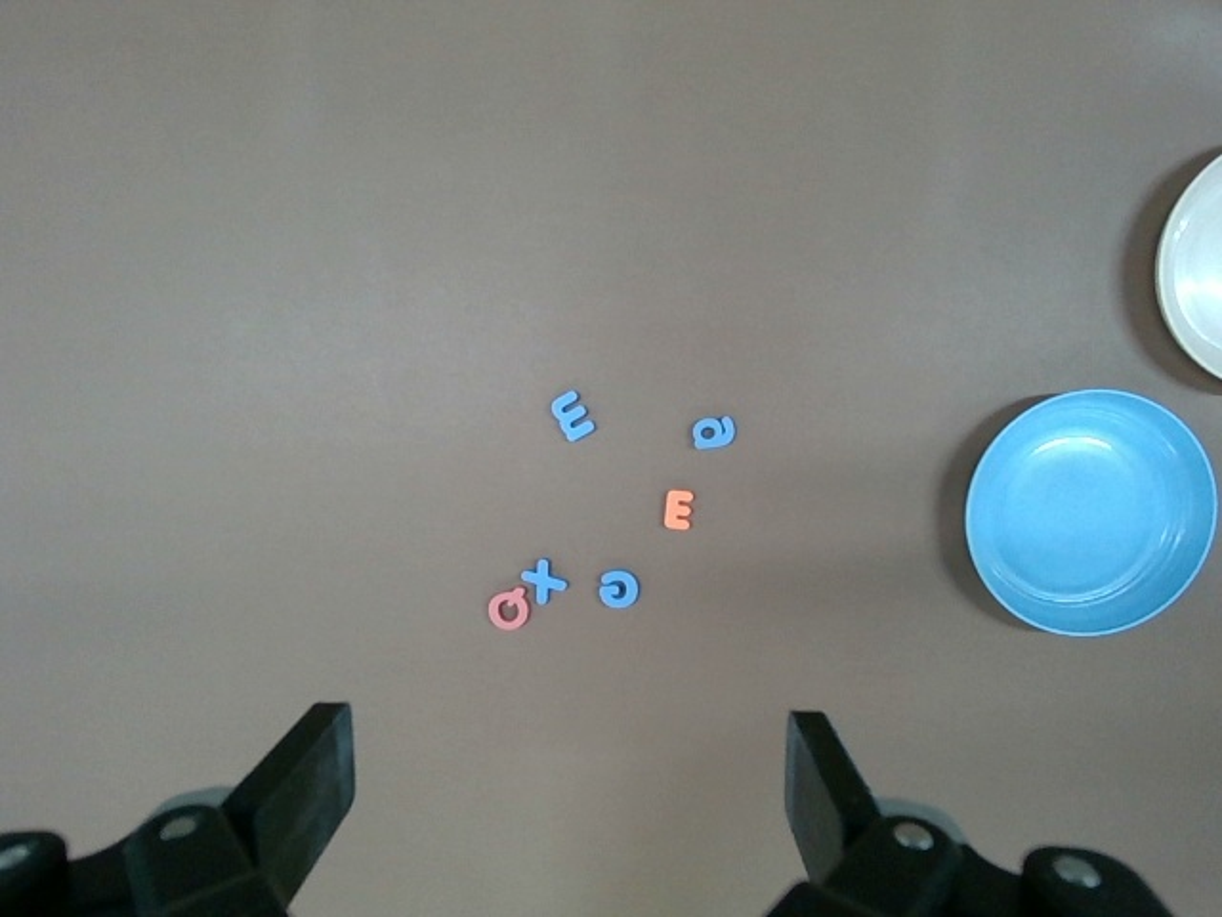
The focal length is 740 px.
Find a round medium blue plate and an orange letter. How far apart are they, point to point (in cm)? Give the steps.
Round medium blue plate: at (1093, 495), depth ≈ 59.7 cm
Orange letter: at (676, 514), depth ≈ 60.4 cm
Difference across the image ≈ 33.9 cm
Depth difference = 60.4 − 59.7 = 0.7 cm
Distance = √(difference across the image² + depth difference²) = √(33.9² + 0.7²) = 33.9 cm
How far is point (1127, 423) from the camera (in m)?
0.584
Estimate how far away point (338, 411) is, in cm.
60.8
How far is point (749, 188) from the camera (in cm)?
58.6
